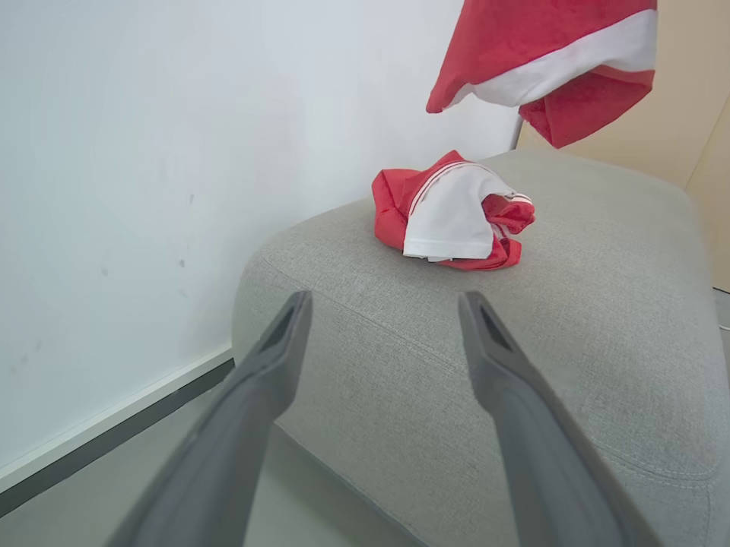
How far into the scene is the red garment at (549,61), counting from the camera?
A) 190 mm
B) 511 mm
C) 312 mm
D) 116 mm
A) 190 mm

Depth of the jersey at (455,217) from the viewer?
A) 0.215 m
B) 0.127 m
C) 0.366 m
C) 0.366 m

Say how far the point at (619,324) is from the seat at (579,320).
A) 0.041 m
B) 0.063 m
A) 0.041 m

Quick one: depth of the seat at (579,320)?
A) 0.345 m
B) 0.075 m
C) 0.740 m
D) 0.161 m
A) 0.345 m

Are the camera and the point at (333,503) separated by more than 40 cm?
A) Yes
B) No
A) Yes

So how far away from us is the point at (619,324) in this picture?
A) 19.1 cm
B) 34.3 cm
B) 34.3 cm

